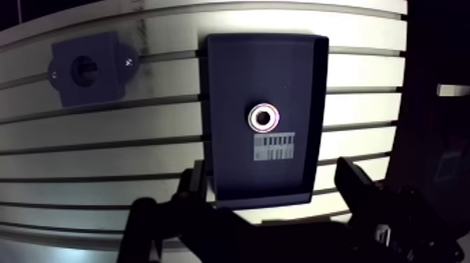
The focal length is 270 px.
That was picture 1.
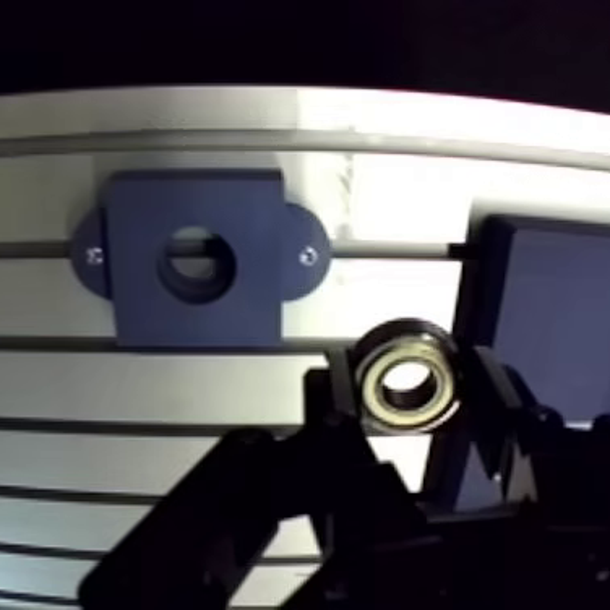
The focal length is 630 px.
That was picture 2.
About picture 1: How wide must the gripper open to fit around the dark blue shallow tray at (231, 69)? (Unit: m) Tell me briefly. roughly 0.139m
